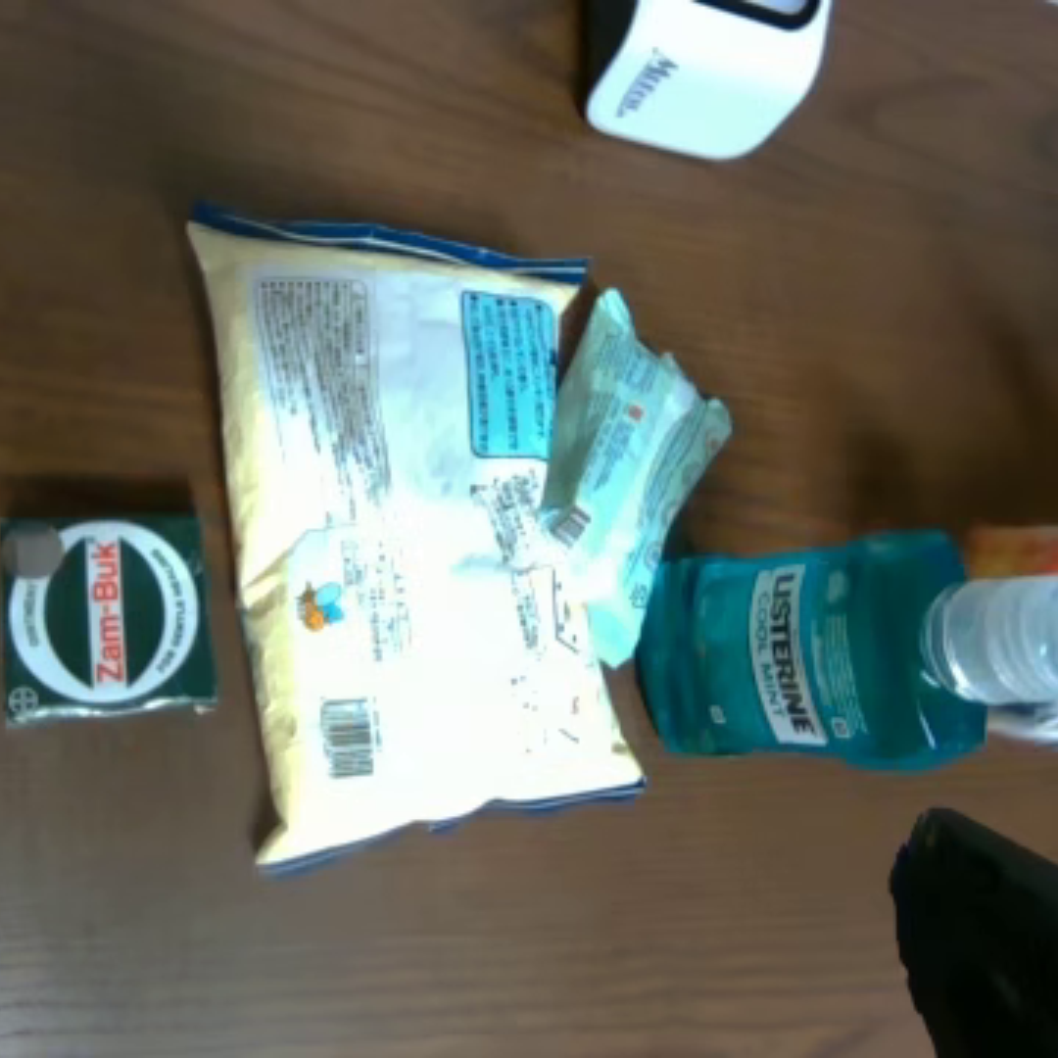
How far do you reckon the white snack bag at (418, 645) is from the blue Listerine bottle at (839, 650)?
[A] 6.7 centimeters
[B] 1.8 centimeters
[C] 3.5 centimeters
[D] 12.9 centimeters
D
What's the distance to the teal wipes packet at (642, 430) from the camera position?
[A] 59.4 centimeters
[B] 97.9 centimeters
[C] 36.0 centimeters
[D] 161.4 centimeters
C
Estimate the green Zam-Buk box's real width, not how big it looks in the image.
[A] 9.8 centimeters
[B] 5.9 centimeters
B
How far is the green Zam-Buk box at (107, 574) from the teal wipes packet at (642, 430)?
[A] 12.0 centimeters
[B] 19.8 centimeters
B
